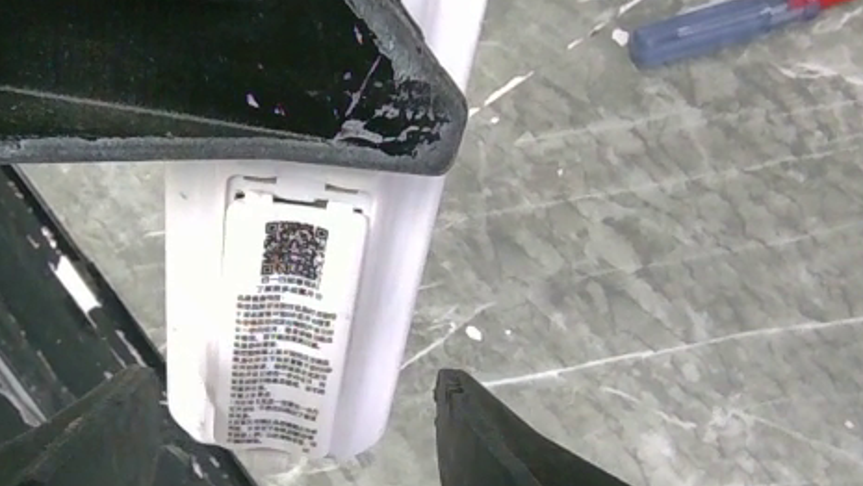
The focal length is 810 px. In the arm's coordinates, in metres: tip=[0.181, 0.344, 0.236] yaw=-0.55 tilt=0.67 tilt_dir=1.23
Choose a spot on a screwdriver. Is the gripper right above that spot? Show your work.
Screwdriver: at (715, 28)
Where the gripper would land: (291, 376)
Gap right in the picture ≈ 0.129 m
Gap up in the picture ≈ 0.079 m
Picture right, in the arm's axes = (cos(yaw), sin(yaw)) = (cos(-0.55), sin(-0.55)) = (0.853, -0.523)
Picture up, in the arm's axes = (-sin(yaw), cos(yaw)) = (0.523, 0.853)
Move = gap right * picture right + gap up * picture up = 0.129 * (0.853, -0.523) + 0.079 * (0.523, 0.853) = (0.151, 0.000) m
Target = tip + move = (0.181, 0.344) + (0.151, 0.000) = (0.332, 0.344) m
Distance to move = sqrt(0.151^2 + 0.000^2) = 0.151 m
Lined up (within 0.02 m)? 0.151 >= 0.02, so no
